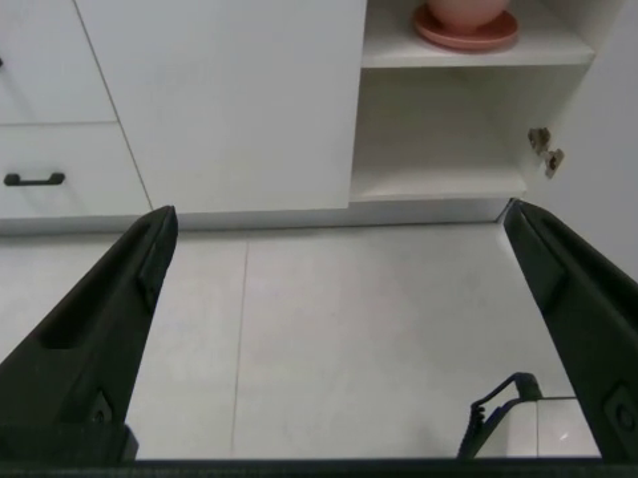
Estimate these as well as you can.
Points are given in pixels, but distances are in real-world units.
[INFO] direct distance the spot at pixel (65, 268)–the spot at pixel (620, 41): 105.2 centimeters
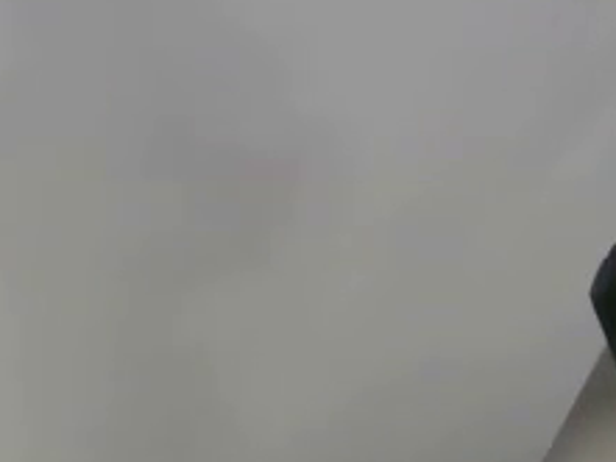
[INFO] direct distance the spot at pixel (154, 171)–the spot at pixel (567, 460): 52.8 centimeters
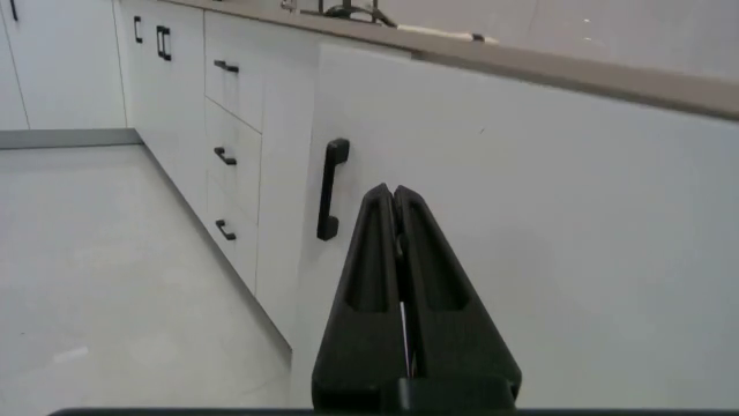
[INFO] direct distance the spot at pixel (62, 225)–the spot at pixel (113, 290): 46.8 centimeters
